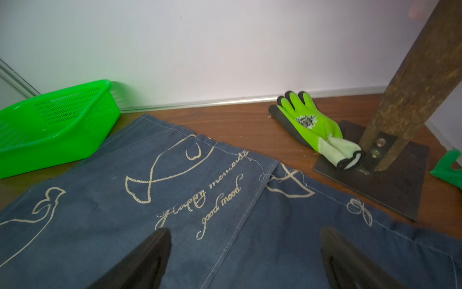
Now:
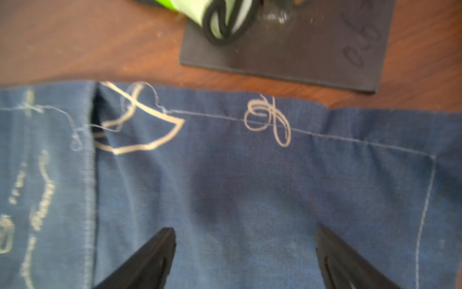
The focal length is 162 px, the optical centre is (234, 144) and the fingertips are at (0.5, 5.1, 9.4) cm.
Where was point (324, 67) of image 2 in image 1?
[387, 199]
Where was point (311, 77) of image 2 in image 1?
[380, 201]
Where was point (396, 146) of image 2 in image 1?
[432, 247]
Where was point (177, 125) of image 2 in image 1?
[310, 193]
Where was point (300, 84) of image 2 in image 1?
[374, 201]
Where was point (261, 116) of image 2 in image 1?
[357, 207]
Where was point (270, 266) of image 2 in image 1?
out of view
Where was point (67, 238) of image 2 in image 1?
[233, 217]
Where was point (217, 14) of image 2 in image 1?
[343, 163]
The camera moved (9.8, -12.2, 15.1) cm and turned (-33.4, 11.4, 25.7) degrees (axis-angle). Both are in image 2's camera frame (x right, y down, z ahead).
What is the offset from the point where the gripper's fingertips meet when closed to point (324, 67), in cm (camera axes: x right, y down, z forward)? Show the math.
Same point in image 1: (387, 199)
Lens distortion: small, but non-square pixels can throw off triangulation
Depth ≈ 11.3 cm
Right of the camera ≈ 6.2 cm
Down from the camera ≈ -5.0 cm
From the fingertips = (right, down, depth) - fingertips = (6.2, -5.0, 11.3) - (0.5, 5.1, 9.4) = (5.7, -10.1, 1.9) cm
Between the fingers? no
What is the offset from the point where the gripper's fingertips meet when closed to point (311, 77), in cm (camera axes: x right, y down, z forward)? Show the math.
Same point in image 1: (380, 201)
Lens distortion: small, but non-square pixels can throw off triangulation
Depth ≈ 11.4 cm
Right of the camera ≈ 5.4 cm
Down from the camera ≈ -4.4 cm
From the fingertips = (right, down, depth) - fingertips = (5.4, -4.4, 11.4) - (0.5, 5.1, 9.4) = (4.9, -9.5, 2.0) cm
Between the fingers? no
